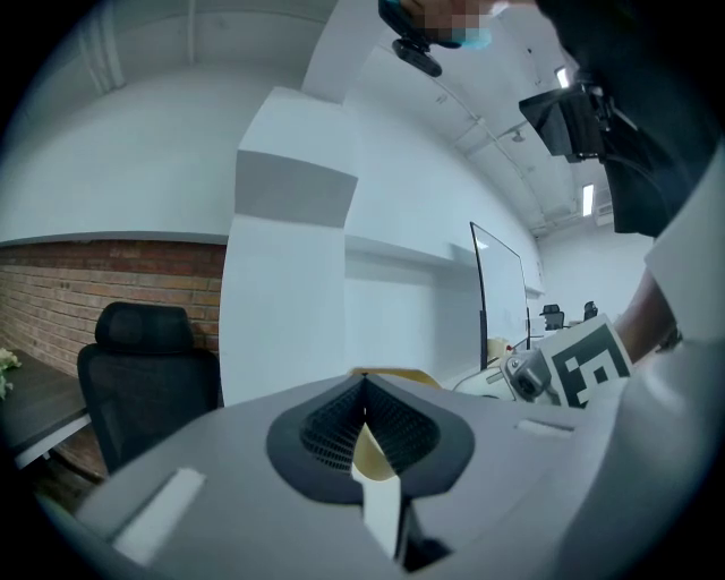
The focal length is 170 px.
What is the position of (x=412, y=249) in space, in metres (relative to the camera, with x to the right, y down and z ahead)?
(0.265, -0.204, 0.857)

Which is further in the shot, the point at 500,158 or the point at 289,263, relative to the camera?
the point at 500,158

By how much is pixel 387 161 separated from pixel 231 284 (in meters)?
1.051

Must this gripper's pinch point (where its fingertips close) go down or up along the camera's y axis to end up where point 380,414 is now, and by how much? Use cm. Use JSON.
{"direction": "down", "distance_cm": 1.8}

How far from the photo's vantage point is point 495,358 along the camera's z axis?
2.733 ft

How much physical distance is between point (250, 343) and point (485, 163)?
9.602 ft

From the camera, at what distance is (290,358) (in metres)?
0.494

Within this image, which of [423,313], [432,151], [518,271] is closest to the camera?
[423,313]

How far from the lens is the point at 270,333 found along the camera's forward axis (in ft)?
1.572

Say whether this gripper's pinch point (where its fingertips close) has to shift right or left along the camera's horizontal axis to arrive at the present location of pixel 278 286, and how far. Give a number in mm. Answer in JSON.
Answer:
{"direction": "left", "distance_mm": 273}

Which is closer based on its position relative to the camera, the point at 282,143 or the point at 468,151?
the point at 282,143

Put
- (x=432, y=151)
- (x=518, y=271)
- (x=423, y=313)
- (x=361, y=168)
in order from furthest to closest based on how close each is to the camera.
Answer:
(x=518, y=271), (x=432, y=151), (x=423, y=313), (x=361, y=168)

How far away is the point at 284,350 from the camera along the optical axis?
49.0 centimetres

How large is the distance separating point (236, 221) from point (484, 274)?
125.1 centimetres

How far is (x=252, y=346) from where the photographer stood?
449mm

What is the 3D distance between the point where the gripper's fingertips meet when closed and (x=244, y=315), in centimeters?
49.9

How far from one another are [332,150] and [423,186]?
751mm

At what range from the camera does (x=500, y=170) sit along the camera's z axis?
5.555 feet

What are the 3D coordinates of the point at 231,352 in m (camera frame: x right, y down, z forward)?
(-0.386, 0.190, 0.419)

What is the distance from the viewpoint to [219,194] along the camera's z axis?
0.487m

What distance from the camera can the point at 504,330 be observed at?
100.2 centimetres

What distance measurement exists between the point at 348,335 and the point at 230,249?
58.6cm

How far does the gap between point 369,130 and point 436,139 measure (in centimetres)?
96.8

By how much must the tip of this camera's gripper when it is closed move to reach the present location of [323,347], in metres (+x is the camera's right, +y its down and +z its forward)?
(-0.136, 0.141, 0.436)

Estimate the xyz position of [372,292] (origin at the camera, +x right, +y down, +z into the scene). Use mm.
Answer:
(52, 20, 867)

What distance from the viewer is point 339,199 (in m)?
0.566

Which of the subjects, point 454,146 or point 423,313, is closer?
point 423,313
